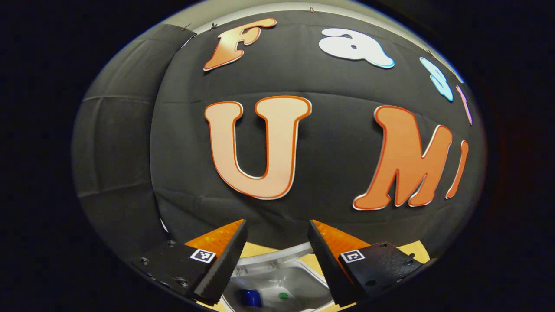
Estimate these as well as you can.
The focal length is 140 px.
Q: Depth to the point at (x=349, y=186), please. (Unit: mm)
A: The depth is 311 millimetres.
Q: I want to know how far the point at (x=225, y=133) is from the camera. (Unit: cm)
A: Around 39.3 centimetres.
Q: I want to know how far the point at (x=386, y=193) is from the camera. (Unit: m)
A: Somewhere near 0.279 metres.
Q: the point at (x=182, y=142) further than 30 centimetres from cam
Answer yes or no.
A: Yes.
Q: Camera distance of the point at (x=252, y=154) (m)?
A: Somewhere near 0.380 metres.
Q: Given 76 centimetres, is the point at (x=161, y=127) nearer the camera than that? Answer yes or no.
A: Yes.
